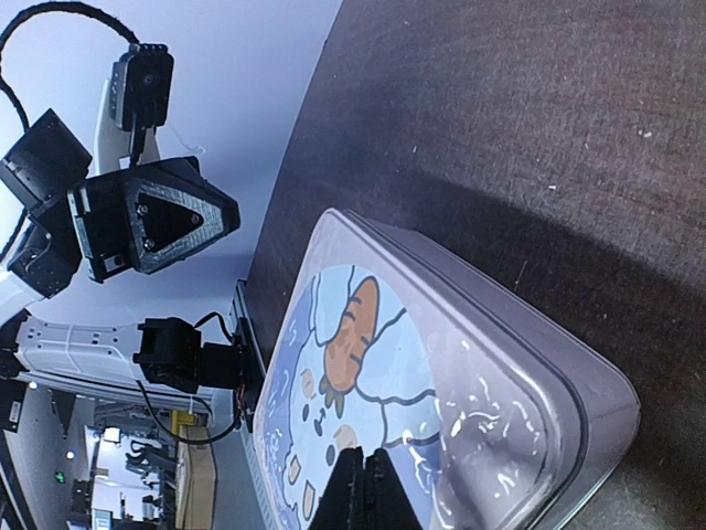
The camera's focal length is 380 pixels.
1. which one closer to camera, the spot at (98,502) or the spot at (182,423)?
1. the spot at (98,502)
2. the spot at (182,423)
2. the spot at (182,423)
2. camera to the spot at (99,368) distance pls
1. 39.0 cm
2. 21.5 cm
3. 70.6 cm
1. 39.0 cm
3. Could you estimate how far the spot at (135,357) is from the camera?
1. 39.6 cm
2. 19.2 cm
1. 39.6 cm
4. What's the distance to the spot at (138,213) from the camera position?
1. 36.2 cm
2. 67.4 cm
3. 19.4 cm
3. 19.4 cm
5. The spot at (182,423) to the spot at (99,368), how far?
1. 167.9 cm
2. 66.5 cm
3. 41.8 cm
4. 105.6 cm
3. 41.8 cm
